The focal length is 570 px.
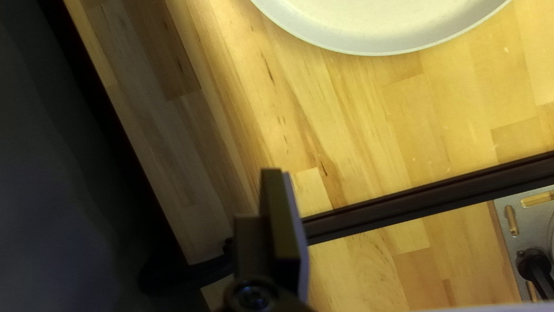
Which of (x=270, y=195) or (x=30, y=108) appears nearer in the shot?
(x=270, y=195)

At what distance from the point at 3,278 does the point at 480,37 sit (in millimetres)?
411

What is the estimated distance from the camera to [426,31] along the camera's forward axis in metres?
0.451

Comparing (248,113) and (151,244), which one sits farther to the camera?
(151,244)

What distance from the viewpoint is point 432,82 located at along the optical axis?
0.469 m

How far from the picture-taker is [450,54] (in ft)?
1.510

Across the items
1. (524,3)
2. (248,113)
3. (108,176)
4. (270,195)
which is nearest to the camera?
(270,195)

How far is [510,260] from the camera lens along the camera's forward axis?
1.684 ft

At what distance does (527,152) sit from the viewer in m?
0.481

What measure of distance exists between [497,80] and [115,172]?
39.0 cm

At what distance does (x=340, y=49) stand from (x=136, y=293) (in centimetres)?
32.1

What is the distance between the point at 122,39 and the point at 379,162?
244 millimetres

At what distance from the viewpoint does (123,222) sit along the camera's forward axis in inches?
23.80

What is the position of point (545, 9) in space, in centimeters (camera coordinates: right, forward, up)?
(19.3, 44.3, 10.5)

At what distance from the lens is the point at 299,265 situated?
0.109 metres

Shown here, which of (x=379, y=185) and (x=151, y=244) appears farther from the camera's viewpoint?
(x=151, y=244)

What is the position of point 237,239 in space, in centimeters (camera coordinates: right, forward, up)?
(-0.9, 12.7, -1.9)

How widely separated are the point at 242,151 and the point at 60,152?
19.2 centimetres

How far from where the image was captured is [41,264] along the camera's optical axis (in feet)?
1.527

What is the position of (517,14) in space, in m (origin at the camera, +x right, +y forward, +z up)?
(0.174, 0.446, 0.103)

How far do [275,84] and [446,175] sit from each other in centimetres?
16.3

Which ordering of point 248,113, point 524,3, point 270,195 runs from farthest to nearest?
point 248,113
point 524,3
point 270,195

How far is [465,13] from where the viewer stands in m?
0.444
